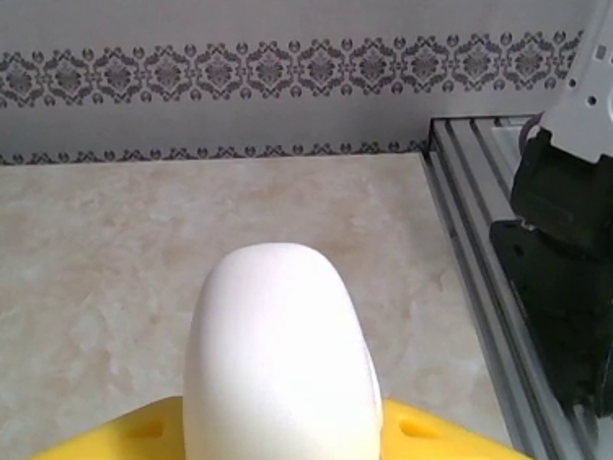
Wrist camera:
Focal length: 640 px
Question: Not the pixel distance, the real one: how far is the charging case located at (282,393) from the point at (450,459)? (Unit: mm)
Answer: 24

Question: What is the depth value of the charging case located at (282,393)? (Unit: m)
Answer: 0.061

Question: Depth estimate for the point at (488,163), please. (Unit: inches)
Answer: 27.6

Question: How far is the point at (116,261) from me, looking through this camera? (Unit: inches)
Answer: 22.9

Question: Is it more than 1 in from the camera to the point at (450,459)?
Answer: Yes

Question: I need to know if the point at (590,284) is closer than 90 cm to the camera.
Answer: Yes

